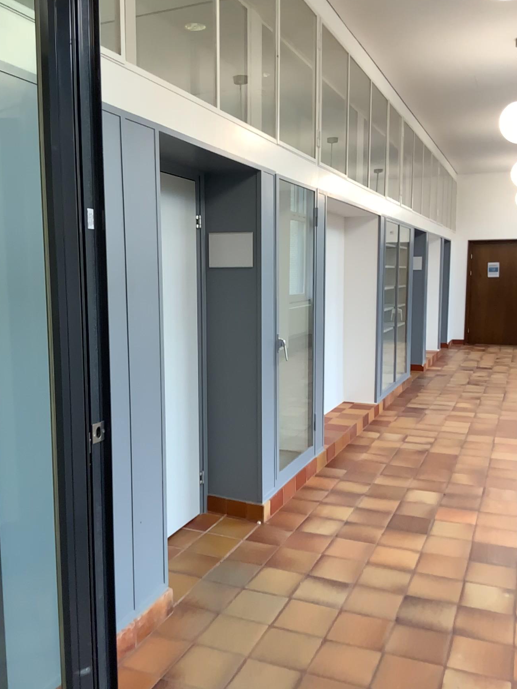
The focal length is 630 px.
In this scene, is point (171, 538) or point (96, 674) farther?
point (171, 538)

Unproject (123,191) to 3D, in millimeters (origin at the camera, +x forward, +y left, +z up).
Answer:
(2473, 532, 603)

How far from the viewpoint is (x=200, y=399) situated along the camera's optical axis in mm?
3972

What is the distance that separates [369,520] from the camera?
3.94m

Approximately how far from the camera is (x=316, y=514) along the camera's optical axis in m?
4.03

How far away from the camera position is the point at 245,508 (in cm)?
403

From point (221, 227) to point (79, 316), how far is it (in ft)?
8.02

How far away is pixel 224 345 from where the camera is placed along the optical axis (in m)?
3.94

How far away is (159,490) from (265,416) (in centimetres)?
130

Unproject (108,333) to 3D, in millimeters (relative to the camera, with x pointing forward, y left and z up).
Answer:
(2443, 583, 42)

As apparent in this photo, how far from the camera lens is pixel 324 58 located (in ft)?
15.6

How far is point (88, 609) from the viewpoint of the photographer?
1.56m

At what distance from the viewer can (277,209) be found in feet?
14.4

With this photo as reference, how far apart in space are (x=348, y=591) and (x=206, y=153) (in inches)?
93.9

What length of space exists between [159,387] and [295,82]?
2711 millimetres

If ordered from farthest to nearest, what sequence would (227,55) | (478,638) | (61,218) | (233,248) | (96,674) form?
1. (233,248)
2. (227,55)
3. (478,638)
4. (96,674)
5. (61,218)

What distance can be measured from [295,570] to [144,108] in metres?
2.35

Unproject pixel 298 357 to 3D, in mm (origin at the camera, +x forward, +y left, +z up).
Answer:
(4859, -307, -100)

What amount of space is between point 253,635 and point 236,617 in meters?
0.16

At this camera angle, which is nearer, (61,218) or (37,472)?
(61,218)

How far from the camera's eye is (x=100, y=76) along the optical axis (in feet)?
7.65

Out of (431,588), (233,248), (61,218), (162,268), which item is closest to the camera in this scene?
(61,218)

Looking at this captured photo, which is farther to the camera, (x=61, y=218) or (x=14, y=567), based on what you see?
(x=14, y=567)
